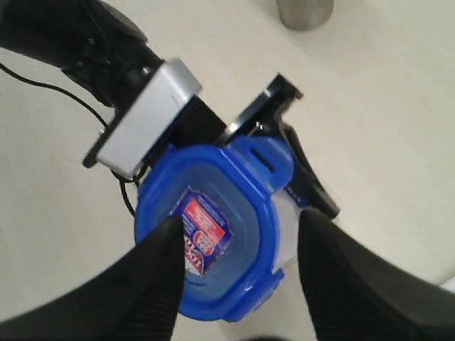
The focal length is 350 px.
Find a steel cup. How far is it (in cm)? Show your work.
Location: (306, 11)
Edge pixels: (279, 15), (330, 15)
Apparent span = 330 − 279 = 51 px
Physical span ≈ 6.0 cm
Distance = focal length × physical span ÷ apparent span = 350 × 6.0 ÷ 51 = 41.2 cm
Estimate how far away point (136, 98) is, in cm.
21.5
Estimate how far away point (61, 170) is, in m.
0.434
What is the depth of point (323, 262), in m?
0.092
